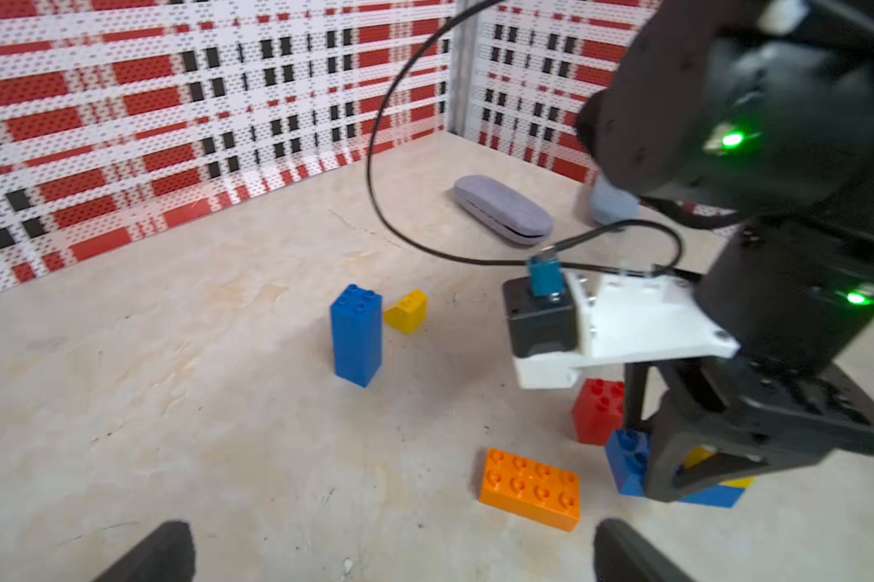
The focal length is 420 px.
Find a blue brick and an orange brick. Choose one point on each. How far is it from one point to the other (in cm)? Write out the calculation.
Blue brick: pixel (355, 313), depth ≈ 32.3 cm
Orange brick: pixel (529, 488), depth ≈ 28.5 cm
Gap across the image ≈ 16.4 cm
Depth gap = 32.3 - 28.5 = 3.8 cm
Distance = sqrt(gap across the image^2 + depth gap^2) = sqrt(16.4^2 + 3.8^2) = 16.8 cm
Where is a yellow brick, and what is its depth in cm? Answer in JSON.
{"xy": [405, 316], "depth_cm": 40.5}
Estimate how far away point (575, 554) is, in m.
0.272
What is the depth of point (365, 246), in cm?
52.9
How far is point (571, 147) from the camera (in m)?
0.752
